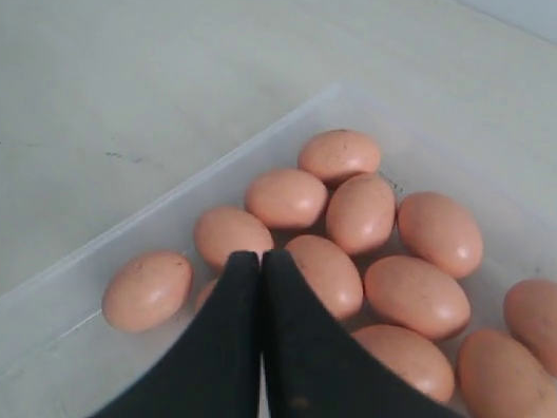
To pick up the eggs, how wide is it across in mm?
38 millimetres
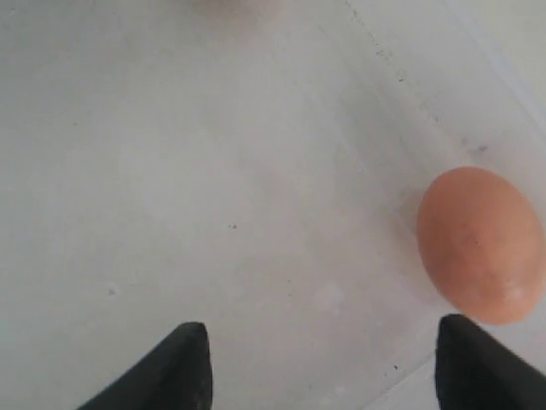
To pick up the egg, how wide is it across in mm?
46 millimetres
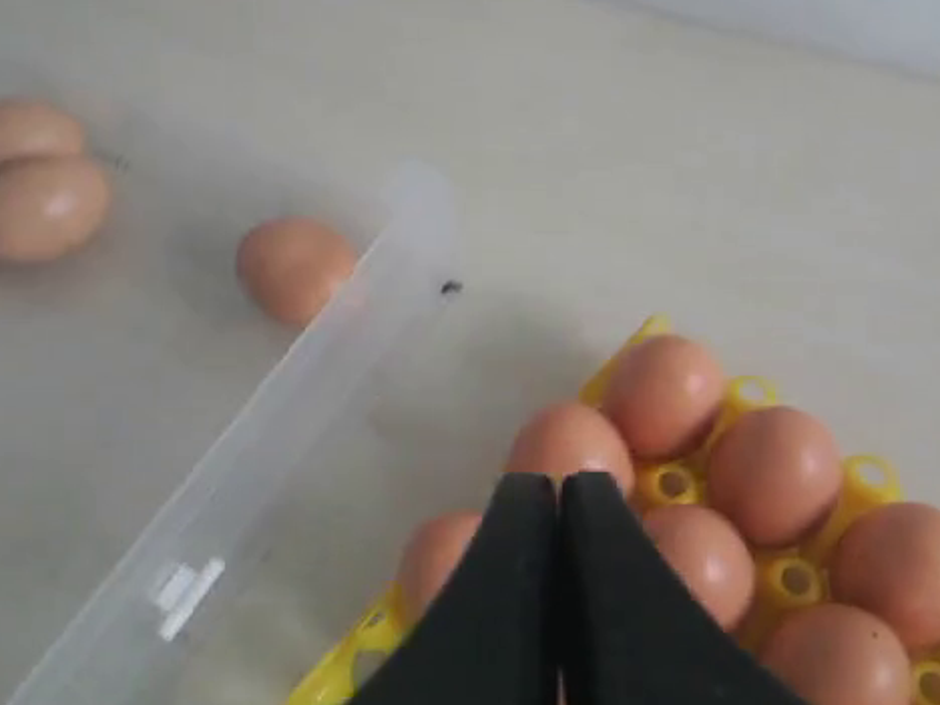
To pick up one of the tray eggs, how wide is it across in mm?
43 millimetres
